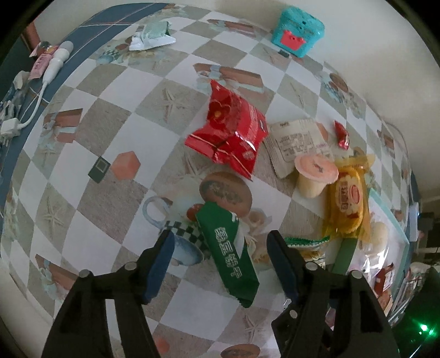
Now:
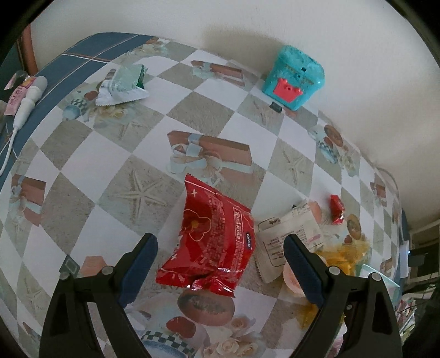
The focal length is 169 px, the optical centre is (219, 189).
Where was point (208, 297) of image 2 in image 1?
[227, 184]
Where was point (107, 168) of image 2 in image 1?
[143, 88]
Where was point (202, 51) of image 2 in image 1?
[216, 12]
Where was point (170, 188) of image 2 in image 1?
[196, 98]
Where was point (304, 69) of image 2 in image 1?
[304, 22]
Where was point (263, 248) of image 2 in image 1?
[275, 145]
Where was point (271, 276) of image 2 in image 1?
[284, 172]
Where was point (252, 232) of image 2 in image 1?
[264, 122]
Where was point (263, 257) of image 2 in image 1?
[275, 153]
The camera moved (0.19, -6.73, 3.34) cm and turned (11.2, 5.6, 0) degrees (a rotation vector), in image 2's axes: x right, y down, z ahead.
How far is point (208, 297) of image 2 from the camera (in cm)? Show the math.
Same point in image 1: (227, 184)
Lens distortion: too large to triangulate
Depth: about 12.6 cm
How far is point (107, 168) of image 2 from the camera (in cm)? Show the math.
Same point in image 1: (143, 88)
Lens distortion: too large to triangulate
Depth: about 13.9 cm
